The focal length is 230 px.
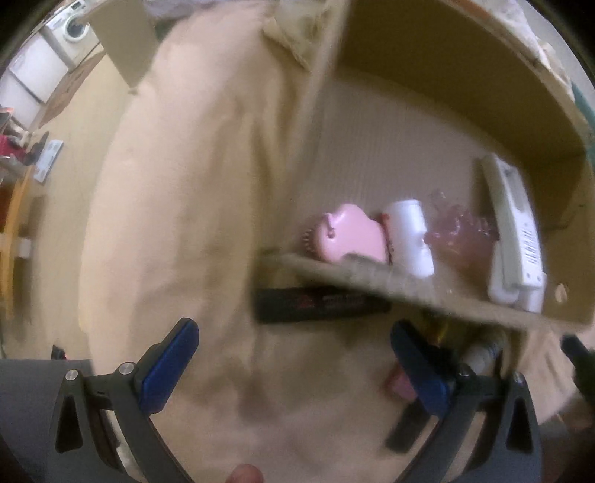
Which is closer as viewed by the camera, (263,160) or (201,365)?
(201,365)

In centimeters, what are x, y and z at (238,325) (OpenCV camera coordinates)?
(-3.3, 4.3, 12.8)

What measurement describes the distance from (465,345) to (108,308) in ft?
0.898

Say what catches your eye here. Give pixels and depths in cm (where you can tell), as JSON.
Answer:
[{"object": "box wall", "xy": [409, 286]}, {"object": "flat black box", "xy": [320, 303], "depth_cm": 12.7}]

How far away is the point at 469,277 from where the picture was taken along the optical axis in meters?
0.138

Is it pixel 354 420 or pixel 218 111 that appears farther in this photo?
pixel 218 111

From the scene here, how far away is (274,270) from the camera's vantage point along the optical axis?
0.134m

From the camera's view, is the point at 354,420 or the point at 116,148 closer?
the point at 354,420

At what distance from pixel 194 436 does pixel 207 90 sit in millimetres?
277

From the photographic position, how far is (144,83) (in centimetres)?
15.8

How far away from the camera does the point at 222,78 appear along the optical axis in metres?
0.157

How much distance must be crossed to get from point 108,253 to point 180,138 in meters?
0.105

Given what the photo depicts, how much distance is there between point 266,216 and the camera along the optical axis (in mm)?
139

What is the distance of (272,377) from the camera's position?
0.406 feet

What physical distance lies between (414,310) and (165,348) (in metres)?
0.145

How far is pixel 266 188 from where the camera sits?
0.464ft

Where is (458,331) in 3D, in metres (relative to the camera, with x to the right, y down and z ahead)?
(0.125, 0.060, 0.135)

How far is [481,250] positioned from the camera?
0.136 meters
